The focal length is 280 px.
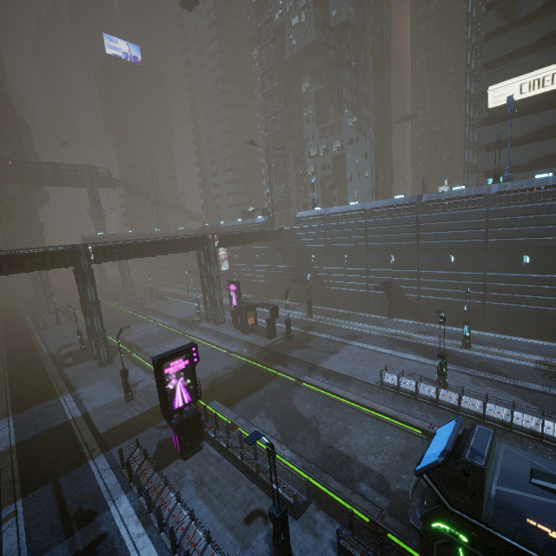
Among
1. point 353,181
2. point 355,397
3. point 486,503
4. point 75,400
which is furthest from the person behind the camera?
point 353,181

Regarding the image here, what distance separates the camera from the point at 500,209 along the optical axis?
2483 cm

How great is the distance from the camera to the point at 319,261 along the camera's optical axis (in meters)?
40.1

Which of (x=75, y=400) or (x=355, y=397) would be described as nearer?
(x=355, y=397)

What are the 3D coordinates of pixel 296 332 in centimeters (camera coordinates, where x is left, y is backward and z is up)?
(-215, -3198, -625)

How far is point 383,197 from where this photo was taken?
51.9 m

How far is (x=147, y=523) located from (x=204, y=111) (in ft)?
279

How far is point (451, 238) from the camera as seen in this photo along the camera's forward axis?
27.9 meters

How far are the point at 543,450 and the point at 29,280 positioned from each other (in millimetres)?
101974

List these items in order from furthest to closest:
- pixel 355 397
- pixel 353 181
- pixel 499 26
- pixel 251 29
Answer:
pixel 251 29, pixel 353 181, pixel 499 26, pixel 355 397

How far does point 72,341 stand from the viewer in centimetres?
3572

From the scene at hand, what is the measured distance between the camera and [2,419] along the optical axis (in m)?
20.3

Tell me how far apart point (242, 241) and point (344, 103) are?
3102 cm

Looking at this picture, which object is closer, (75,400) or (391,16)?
(75,400)

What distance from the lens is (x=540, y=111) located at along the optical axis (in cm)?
3091

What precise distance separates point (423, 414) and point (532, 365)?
10.7 meters

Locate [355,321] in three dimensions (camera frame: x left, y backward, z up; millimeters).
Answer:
(-9483, -33906, -5245)

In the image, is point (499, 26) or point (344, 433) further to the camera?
point (499, 26)

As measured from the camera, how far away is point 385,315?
34781 millimetres

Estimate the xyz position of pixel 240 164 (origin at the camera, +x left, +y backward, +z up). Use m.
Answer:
(9.91, -72.94, 29.74)

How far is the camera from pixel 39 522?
40.4 feet

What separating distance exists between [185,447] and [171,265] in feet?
212

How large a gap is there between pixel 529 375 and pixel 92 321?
1429 inches
